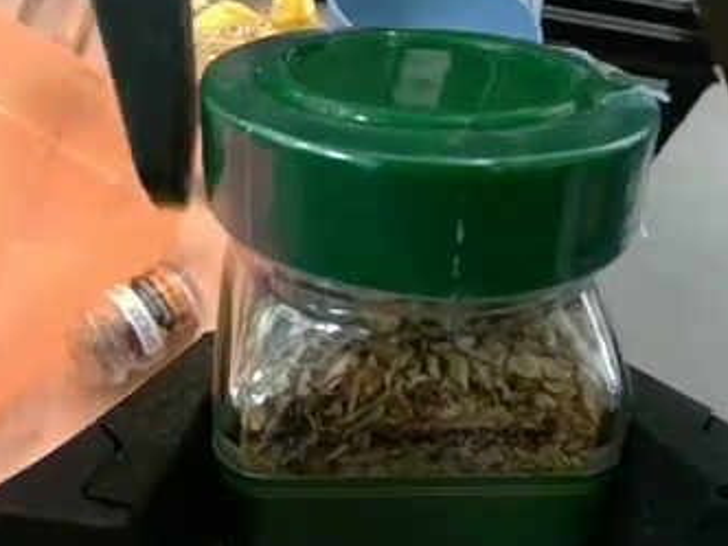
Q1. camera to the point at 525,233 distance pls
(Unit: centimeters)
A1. 6 cm.

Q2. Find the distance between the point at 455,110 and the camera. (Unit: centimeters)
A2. 6 cm.

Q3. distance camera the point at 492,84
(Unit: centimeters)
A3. 7 cm.

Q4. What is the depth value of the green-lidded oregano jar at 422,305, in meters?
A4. 0.06 m.

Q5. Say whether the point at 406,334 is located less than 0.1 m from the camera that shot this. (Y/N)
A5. Y.

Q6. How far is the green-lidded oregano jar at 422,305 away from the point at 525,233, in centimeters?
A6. 1 cm.

